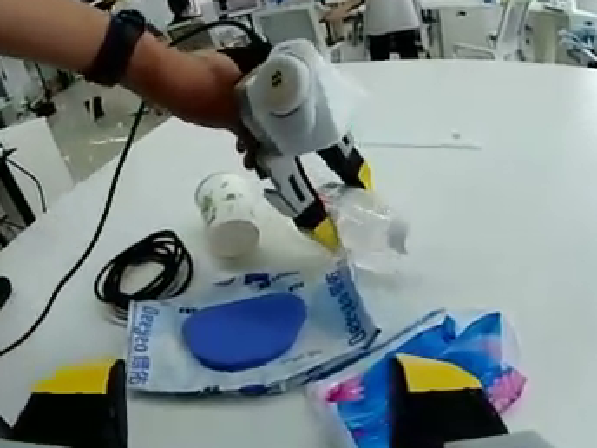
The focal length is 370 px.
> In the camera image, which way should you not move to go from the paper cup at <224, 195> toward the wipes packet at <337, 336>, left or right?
left
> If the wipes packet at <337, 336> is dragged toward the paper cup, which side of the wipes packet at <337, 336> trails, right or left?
right
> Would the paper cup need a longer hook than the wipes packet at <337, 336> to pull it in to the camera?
yes
